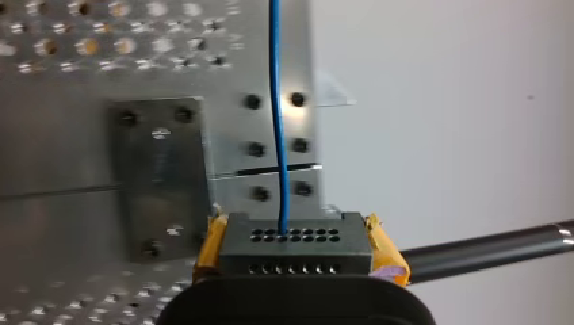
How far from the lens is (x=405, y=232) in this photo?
0.356 metres

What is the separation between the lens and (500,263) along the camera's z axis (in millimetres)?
372

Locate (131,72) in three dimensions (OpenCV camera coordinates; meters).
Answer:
(-0.089, -0.058, 0.233)

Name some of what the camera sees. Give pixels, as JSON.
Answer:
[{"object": "connector", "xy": [295, 248]}]

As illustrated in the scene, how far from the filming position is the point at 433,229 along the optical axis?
0.364 metres

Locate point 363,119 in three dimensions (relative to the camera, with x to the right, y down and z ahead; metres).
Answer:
(0.058, -0.042, 0.317)

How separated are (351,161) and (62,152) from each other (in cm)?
20.0

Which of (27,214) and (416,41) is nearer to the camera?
(27,214)

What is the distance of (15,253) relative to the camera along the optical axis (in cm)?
23.3

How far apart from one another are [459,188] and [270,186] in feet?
0.605

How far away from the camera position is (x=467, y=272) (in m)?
0.365

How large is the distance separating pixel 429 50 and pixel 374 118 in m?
0.067

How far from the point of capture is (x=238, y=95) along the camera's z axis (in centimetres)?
25.3

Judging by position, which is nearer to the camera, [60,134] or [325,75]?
[60,134]

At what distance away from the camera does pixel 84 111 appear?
23.0cm

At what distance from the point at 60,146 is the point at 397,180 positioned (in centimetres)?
24.6

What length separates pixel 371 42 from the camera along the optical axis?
302mm

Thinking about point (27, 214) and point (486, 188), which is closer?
point (27, 214)
